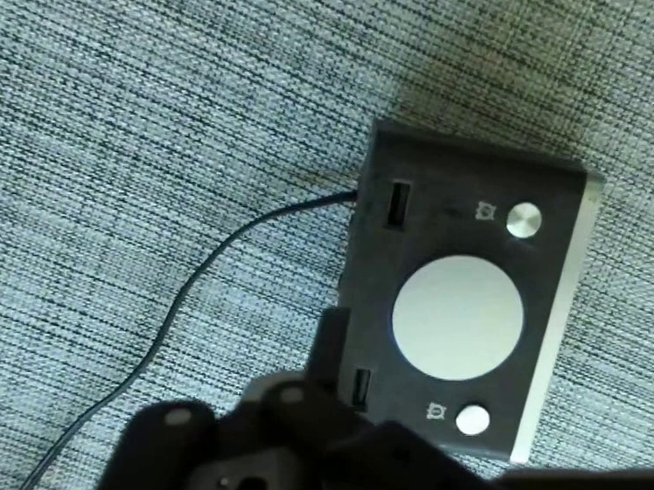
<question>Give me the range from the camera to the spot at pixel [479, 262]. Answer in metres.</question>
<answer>0.182</answer>
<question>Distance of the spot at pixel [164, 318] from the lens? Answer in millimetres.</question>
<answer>268</answer>
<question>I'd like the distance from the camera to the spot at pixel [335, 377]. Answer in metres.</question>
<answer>0.127</answer>
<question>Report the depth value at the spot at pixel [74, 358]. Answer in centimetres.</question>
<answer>27.5</answer>
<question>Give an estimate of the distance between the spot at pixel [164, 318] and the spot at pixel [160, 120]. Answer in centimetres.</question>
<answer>7.9</answer>
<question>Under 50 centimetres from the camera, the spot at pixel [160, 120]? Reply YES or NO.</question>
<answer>YES.</answer>
